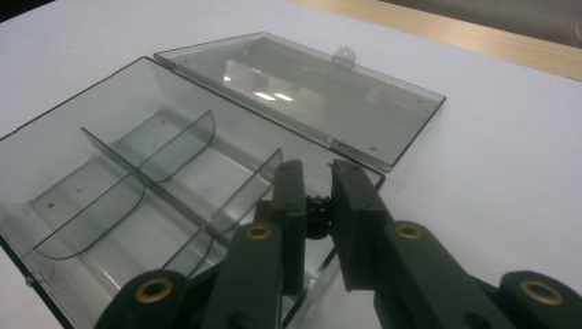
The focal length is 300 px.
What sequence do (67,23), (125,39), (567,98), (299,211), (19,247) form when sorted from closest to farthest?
(299,211), (19,247), (567,98), (125,39), (67,23)

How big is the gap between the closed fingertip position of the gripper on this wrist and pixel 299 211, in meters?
0.039

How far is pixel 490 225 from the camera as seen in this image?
16.8 cm

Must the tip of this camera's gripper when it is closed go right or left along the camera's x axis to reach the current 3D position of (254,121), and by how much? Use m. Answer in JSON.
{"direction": "left", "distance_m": 0.030}

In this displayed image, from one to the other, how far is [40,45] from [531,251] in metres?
0.447

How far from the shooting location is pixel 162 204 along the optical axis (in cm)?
18.1

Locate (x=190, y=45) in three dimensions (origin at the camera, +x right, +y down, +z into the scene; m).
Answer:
(-0.095, -0.113, 0.283)

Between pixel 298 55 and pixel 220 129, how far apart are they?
0.386 feet

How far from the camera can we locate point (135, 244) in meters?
0.167

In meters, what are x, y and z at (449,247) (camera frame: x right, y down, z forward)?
(0.086, 0.045, 0.161)

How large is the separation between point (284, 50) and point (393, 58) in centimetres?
10.0

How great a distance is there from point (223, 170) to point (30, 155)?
0.364 feet

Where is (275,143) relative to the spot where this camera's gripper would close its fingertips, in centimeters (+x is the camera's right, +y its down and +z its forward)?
(-1.8, -1.9, 6.8)

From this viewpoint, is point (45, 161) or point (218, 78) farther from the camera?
point (218, 78)

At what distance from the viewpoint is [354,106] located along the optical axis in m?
0.231

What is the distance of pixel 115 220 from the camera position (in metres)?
0.176

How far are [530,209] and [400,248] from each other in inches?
6.35

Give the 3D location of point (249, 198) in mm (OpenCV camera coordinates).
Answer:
(-23, 19, 168)

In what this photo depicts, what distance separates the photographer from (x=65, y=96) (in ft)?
0.834

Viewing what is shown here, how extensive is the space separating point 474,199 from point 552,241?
0.137 feet

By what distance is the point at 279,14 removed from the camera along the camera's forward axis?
32.6 centimetres

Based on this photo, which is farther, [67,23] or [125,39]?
[67,23]

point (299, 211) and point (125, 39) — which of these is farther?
point (125, 39)

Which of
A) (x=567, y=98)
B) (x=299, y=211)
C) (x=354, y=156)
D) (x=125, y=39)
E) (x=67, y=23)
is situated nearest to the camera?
(x=299, y=211)

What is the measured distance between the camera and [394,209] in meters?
0.176

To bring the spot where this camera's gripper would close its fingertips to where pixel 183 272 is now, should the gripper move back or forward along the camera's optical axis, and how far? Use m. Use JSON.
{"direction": "forward", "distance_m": 0.037}

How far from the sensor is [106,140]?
209mm
